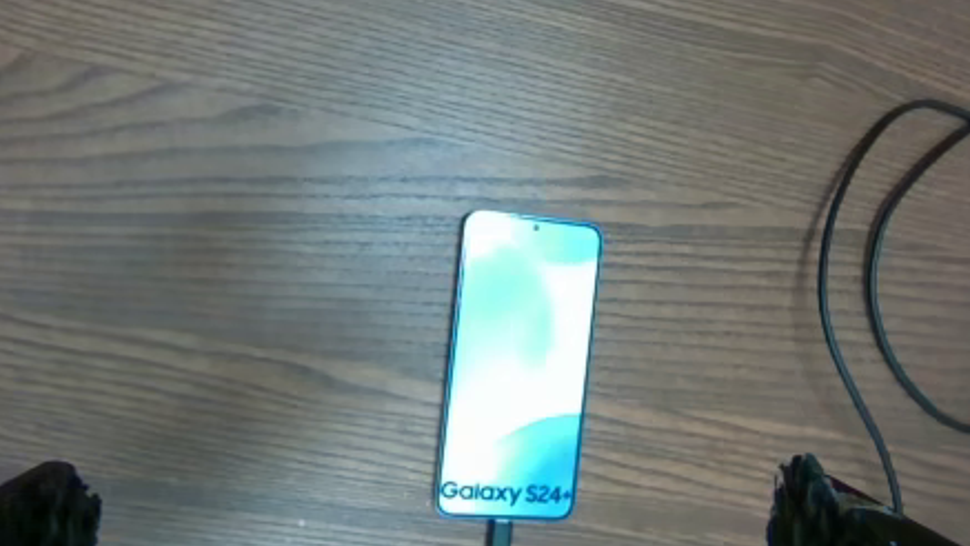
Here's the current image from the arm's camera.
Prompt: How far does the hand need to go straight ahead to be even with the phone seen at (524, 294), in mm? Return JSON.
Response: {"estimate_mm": 257}

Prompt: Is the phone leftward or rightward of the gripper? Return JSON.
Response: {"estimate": "right"}

